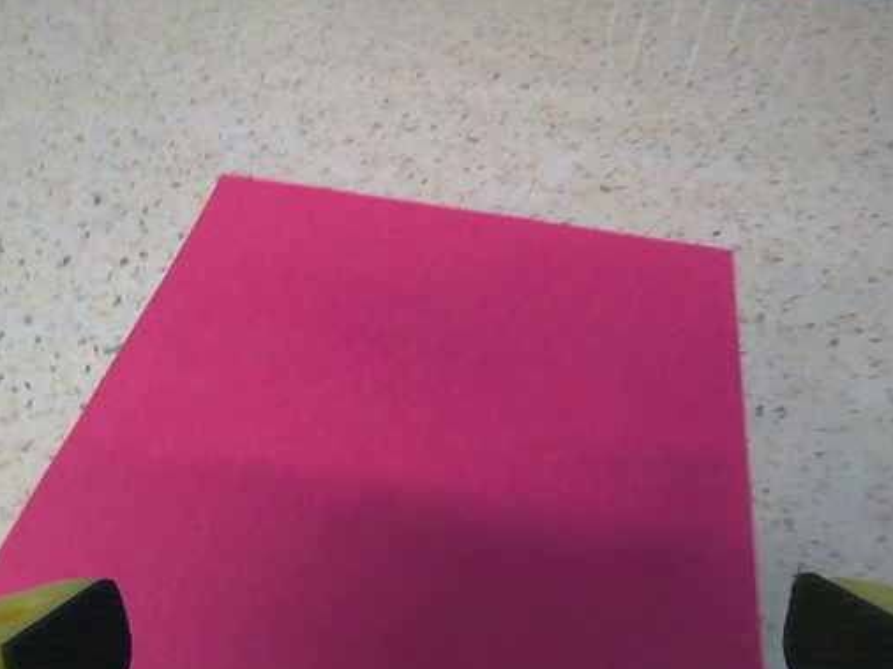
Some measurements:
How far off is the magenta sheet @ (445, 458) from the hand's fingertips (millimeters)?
100
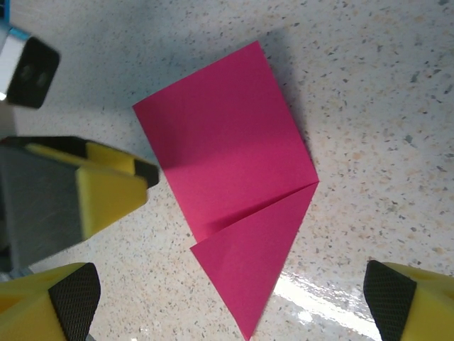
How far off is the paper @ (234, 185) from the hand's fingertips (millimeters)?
100
